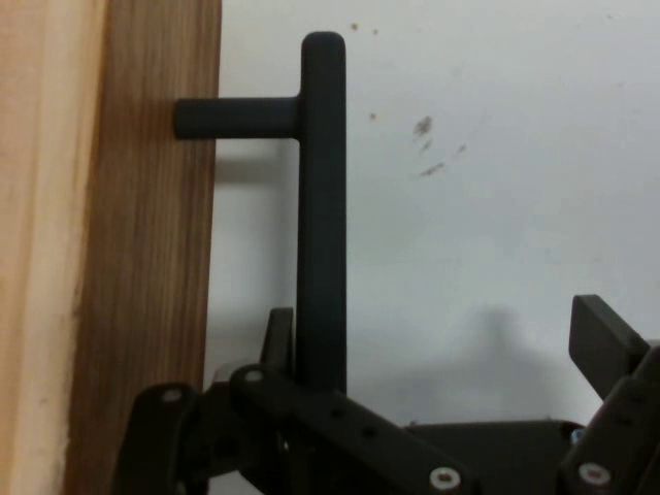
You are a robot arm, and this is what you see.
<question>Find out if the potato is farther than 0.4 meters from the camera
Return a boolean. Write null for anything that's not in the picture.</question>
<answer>null</answer>
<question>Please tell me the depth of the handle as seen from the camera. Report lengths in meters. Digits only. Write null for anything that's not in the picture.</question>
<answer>0.175</answer>
